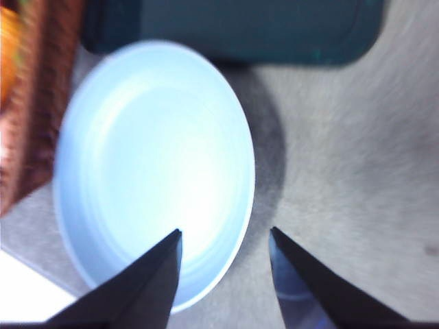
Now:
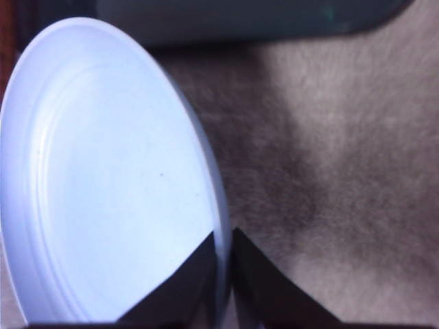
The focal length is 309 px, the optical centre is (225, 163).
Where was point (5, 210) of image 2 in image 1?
[64, 167]
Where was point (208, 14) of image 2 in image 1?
[240, 42]
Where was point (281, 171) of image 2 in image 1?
[279, 149]
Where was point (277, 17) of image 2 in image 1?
[286, 51]
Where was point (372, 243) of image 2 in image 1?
[331, 195]
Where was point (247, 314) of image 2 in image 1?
on the gripper
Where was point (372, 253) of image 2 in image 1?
[330, 201]
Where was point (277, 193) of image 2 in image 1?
[275, 163]
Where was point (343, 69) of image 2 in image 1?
[323, 88]
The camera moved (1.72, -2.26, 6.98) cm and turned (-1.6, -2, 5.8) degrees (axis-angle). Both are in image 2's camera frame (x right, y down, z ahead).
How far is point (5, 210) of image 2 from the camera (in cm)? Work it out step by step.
Match in image 1: (64, 167)
Lens distortion: small
Without the rotation = (64, 167) rotated by (1.6, 2, -5.8) degrees = (78, 174)
Parallax in x = 78 − 5 = 73 px
Pixels from centre = 78 − 225 = -147 px
Depth = (focal length × move right − pixels from centre × move ahead) ÷ parallax = (309 × 1.72 − (-147) × 6.98) ÷ 73 = (531.48 − (-1026.06)) ÷ 73 = 1557.54 ÷ 73 = 21.3 cm
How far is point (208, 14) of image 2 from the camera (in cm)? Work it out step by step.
Match in image 1: (240, 42)
Lens distortion: small
Without the rotation = (240, 42) rotated by (1.6, 2, -5.8) degrees = (238, 30)
Parallax in x = 238 − 208 = 30 px
Pixels from centre = 238 − 225 = 13 px
Depth = (focal length × move right − pixels from centre × move ahead) ÷ parallax = (309 × 1.72 − 13 × 6.98) ÷ 30 = (531.48 − 90.74) ÷ 30 = 440.74 ÷ 30 = 14.7 cm
